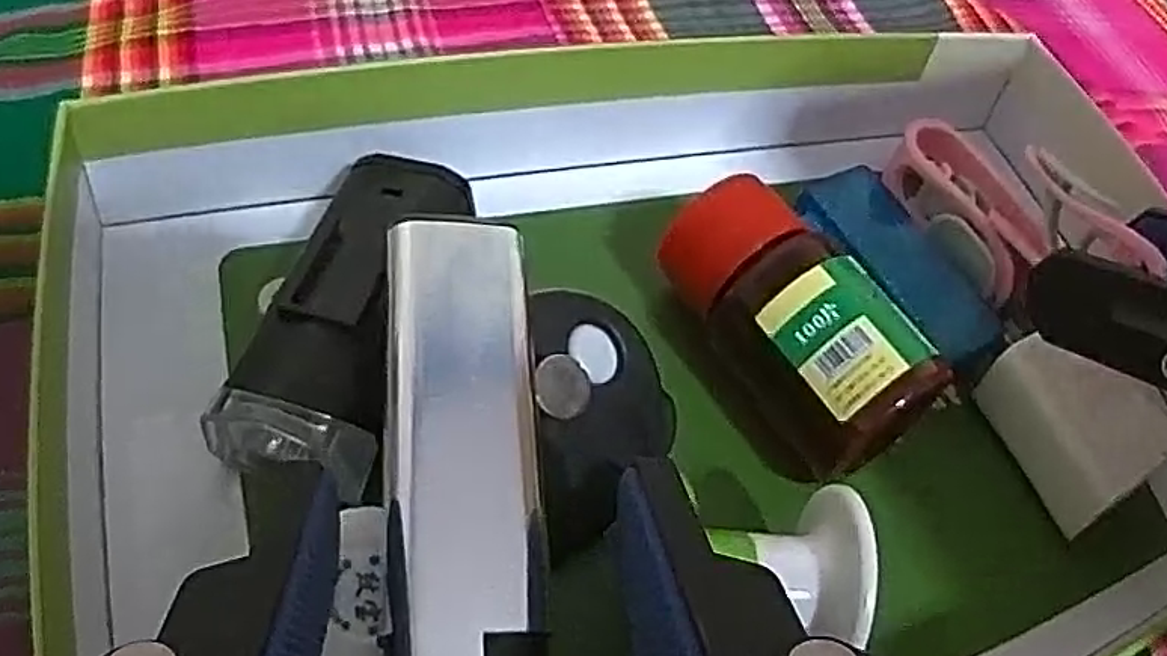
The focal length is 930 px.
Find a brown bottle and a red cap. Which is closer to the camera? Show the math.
Brown bottle: at (836, 368), depth ≈ 14.5 cm
Red cap: at (736, 219), depth ≈ 16.5 cm
Depths: 14.5 < 16.5
Answer: brown bottle
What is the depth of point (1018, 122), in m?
0.22
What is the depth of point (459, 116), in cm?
18.8
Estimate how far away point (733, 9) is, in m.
0.26
